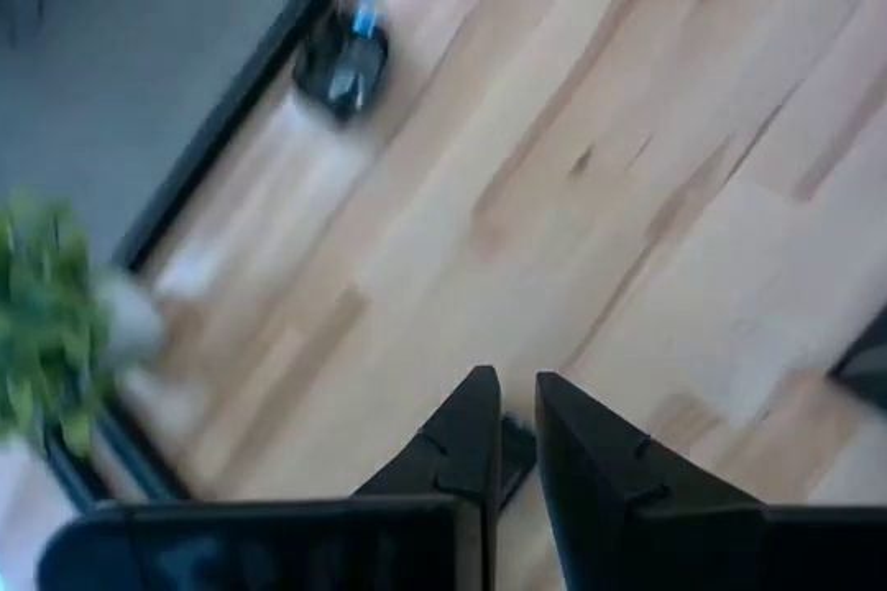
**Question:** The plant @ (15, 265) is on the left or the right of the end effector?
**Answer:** left

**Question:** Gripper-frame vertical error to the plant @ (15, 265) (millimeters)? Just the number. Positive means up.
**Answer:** -43

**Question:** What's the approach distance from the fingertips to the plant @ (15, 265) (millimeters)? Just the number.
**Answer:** 242

